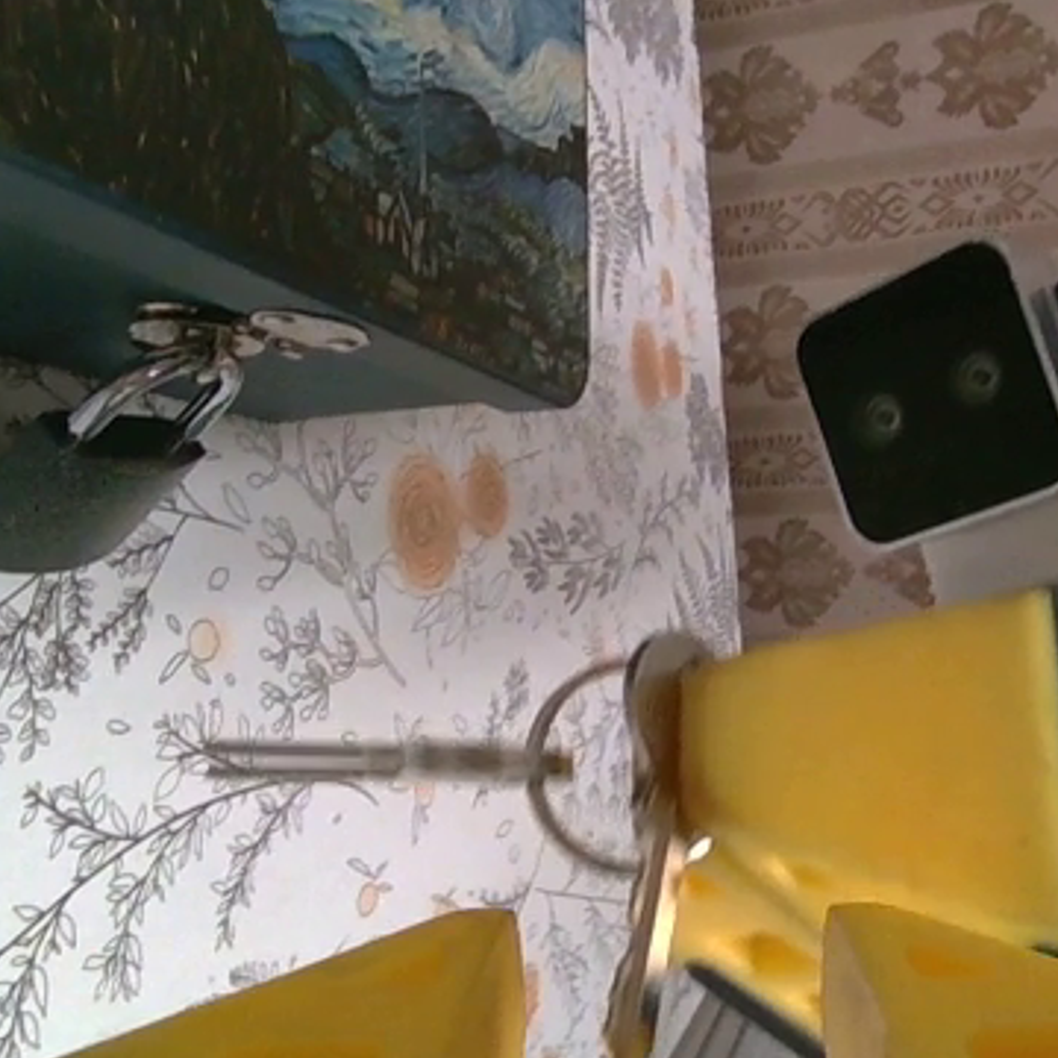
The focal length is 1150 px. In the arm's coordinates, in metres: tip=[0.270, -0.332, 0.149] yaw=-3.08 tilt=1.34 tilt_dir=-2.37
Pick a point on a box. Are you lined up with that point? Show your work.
Box: at (233, 66)
Spot straight below the gripper: left of the picture
Gap right in the picture: about 0.004 m
Gap up in the picture: about 0.100 m
Picture right, in the arm's axes = (cos(yaw), sin(yaw)) = (cos(-3.08), sin(-3.08)) = (-0.998, -0.062)
Picture up, in the arm's axes = (-sin(yaw), cos(yaw)) = (0.062, -0.998)
Move = gap right * picture right + gap up * picture up = 0.004 * (-0.998, -0.062) + 0.100 * (0.062, -0.998) = (0.002, -0.100) m
Goal = tip + move = (0.270, -0.332) + (0.002, -0.100) = (0.272, -0.432) m
Length of the move = sqrt(0.002^2 + (-0.100)^2) = 0.100 m
Lined up (within 0.02 m)? 0.100 >= 0.02, so no
